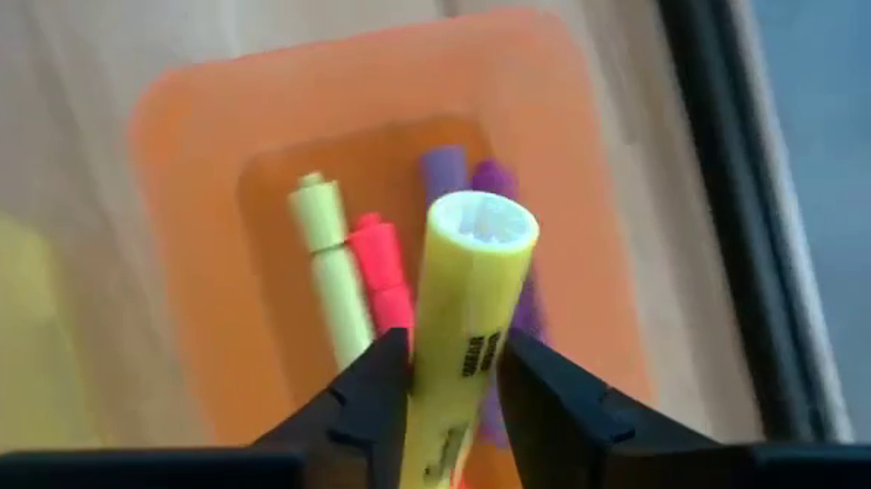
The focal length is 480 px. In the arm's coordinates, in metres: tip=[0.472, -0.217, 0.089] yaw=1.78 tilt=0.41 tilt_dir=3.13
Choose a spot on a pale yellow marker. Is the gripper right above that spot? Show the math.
Pale yellow marker: pixel (331, 264)
Where the gripper would land: (455, 346)
Error right in the picture ~ -0.032 m
Error up in the picture ~ 0.021 m
Picture right, in the arm's axes = (cos(yaw), sin(yaw)) = (cos(1.78), sin(1.78)) = (-0.208, 0.978)
Picture up, in the arm's axes = (-sin(yaw), cos(yaw)) = (-0.978, -0.208)
Move = error right * picture right + error up * picture up = -0.032 * (-0.208, 0.978) + 0.021 * (-0.978, -0.208) = (-0.014, -0.036) m
Goal = tip + move = (0.472, -0.217) + (-0.014, -0.036) = (0.458, -0.253) m
Distance to move = sqrt((-0.014)**2 + (-0.036)**2) = 0.039 m
Lined up (within 0.02 m)? 0.039 >= 0.02, so no
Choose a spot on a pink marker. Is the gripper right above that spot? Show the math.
Pink marker: pixel (385, 278)
Where the gripper would land: (455, 346)
Error right in the picture ~ -0.013 m
Error up in the picture ~ 0.016 m
Picture right, in the arm's axes = (cos(yaw), sin(yaw)) = (cos(1.78), sin(1.78)) = (-0.208, 0.978)
Picture up, in the arm's axes = (-sin(yaw), cos(yaw)) = (-0.978, -0.208)
Move = error right * picture right + error up * picture up = -0.013 * (-0.208, 0.978) + 0.016 * (-0.978, -0.208) = (-0.013, -0.016) m
Goal = tip + move = (0.472, -0.217) + (-0.013, -0.016) = (0.459, -0.233) m
Distance to move = sqrt((-0.013)**2 + (-0.016)**2) = 0.021 m
Lined up (within 0.02 m)? 0.021 >= 0.02, so no
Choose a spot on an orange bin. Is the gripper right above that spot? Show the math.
Orange bin: pixel (185, 147)
Where the gripper would land: (455, 346)
Error right in the picture ~ -0.090 m
Error up in the picture ~ 0.066 m
Picture right, in the arm's axes = (cos(yaw), sin(yaw)) = (cos(1.78), sin(1.78)) = (-0.208, 0.978)
Picture up, in the arm's axes = (-sin(yaw), cos(yaw)) = (-0.978, -0.208)
Move = error right * picture right + error up * picture up = -0.090 * (-0.208, 0.978) + 0.066 * (-0.978, -0.208) = (-0.046, -0.102) m
Goal = tip + move = (0.472, -0.217) + (-0.046, -0.102) = (0.426, -0.319) m
Distance to move = sqrt((-0.046)**2 + (-0.102)**2) = 0.112 m
Lined up (within 0.02 m)? 0.112 >= 0.02, so no
